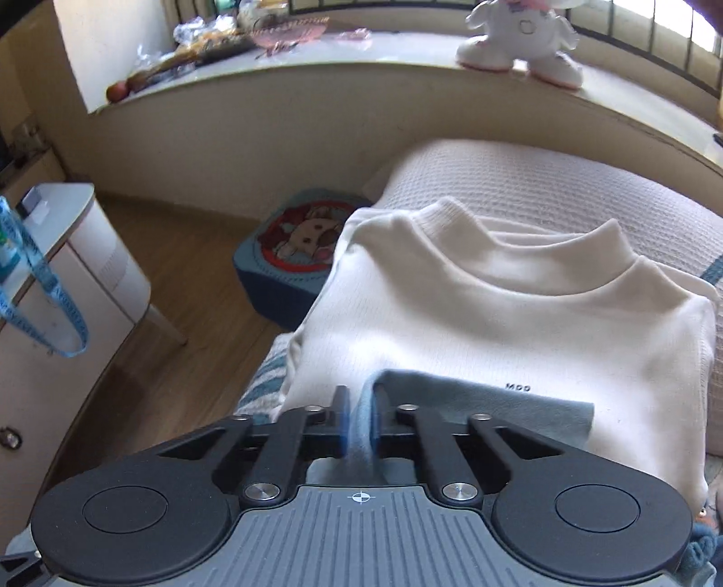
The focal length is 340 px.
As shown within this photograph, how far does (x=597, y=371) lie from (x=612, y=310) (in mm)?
46

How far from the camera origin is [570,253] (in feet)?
0.658

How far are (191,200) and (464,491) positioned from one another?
1131 mm

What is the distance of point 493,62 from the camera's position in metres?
0.356

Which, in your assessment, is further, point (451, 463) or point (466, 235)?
point (466, 235)

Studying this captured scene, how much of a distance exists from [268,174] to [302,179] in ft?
0.329

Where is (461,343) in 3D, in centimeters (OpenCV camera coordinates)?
(6.1, 1.9, 20.3)

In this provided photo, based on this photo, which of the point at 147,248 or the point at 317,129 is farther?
the point at 147,248

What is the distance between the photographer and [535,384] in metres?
0.176

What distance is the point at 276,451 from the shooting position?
0.240 ft

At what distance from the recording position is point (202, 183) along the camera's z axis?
2.799 feet

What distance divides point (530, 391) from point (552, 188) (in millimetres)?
208

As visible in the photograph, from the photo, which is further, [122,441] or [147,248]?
[147,248]

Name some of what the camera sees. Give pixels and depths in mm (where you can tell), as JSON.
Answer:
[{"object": "white cabinet", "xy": [68, 280]}, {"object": "white high-neck sweater", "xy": [498, 324], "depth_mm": 202}, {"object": "white plush toy", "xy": [519, 39]}]

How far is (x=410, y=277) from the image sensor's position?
223 millimetres

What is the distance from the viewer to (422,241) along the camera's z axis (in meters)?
0.219

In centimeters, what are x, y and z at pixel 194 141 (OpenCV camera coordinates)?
(-44.2, -44.6, 71.8)

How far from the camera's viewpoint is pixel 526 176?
11.40 inches
